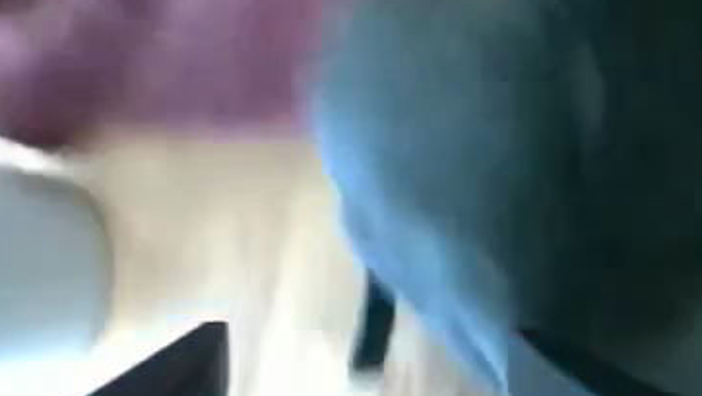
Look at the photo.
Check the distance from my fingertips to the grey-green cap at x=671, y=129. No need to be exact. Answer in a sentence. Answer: The grey-green cap at x=671, y=129 is located 120 millimetres from the end effector's fingertips.
